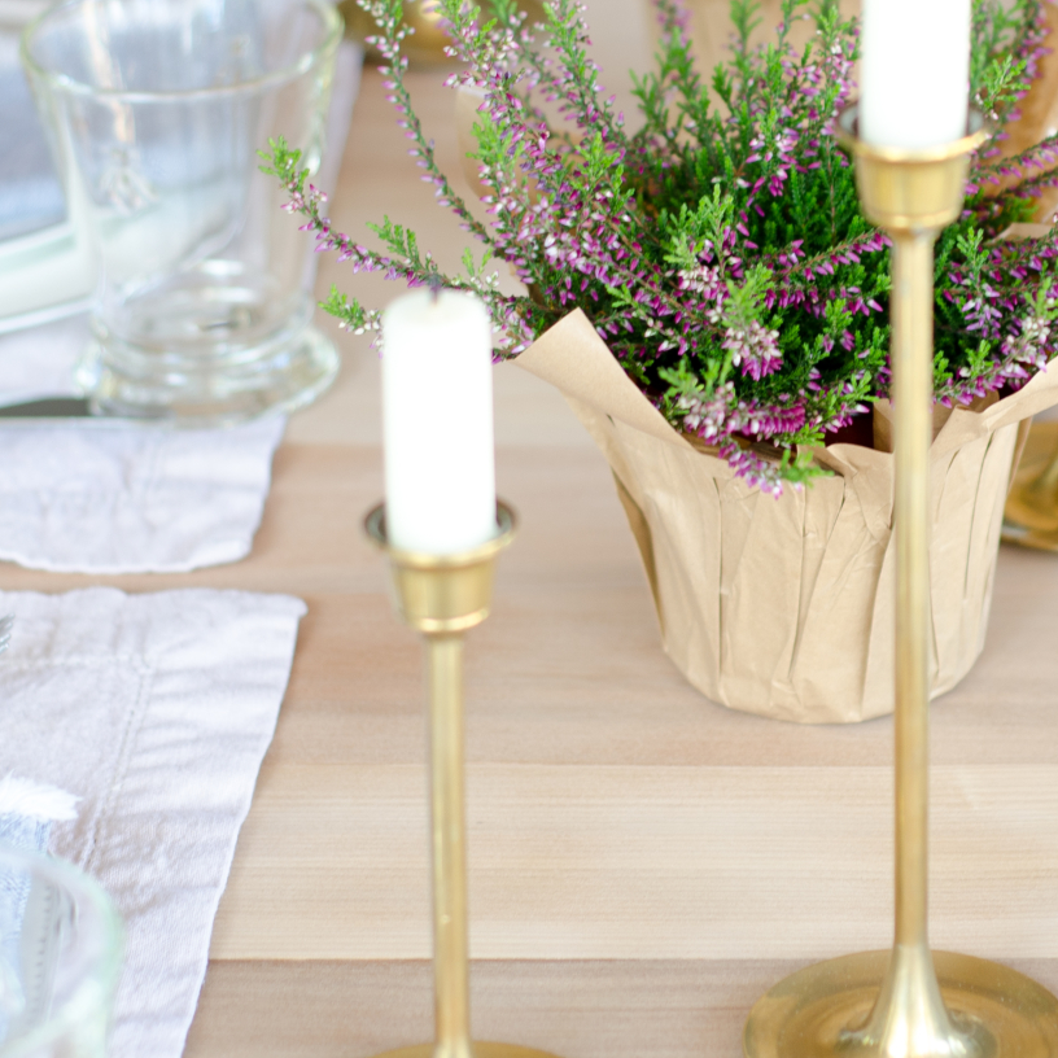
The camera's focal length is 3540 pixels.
The white pillar candle at (438, 423) appears at a camera distance of 71.2 cm.
From the lens, the potted heather plant at (785, 298) is about 86.2 cm away.
Edge to edge, the white pillar candle at (438, 423) spans 2.2 cm.
The camera sees the brown paper pot wrapper at (804, 541) at a depth of 88.6 cm.
